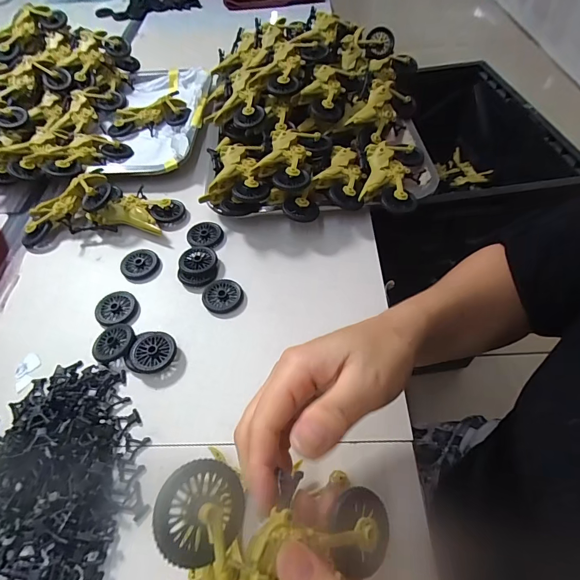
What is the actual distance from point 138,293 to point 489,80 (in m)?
0.864

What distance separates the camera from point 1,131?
48.0 cm

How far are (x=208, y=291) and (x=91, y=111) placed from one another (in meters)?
0.372

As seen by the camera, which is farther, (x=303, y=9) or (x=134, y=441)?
(x=303, y=9)

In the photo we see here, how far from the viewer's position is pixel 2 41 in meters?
0.576

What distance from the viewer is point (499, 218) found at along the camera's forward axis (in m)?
0.635

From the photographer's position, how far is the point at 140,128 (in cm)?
54.3

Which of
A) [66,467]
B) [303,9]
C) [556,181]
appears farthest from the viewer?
[303,9]

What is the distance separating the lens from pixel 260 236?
1.370 ft

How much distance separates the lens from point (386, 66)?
55.5 cm

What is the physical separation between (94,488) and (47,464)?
0.037 m

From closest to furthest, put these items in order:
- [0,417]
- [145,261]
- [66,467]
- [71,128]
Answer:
1. [66,467]
2. [0,417]
3. [145,261]
4. [71,128]

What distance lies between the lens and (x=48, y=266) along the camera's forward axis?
403 mm

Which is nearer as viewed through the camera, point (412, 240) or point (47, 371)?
point (47, 371)

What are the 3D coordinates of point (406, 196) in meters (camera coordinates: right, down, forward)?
(0.120, -0.096, 0.391)

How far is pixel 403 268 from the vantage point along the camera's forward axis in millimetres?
720

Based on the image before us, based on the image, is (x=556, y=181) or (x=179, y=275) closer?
(x=179, y=275)

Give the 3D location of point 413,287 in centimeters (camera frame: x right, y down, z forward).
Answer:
(24.4, -0.5, 75.2)

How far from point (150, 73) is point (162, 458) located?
1.939ft

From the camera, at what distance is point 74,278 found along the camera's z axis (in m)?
0.391

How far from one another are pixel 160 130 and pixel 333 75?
0.821ft

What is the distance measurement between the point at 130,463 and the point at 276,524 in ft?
0.530

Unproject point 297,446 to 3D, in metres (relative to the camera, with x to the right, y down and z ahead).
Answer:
(0.003, 0.063, 0.154)
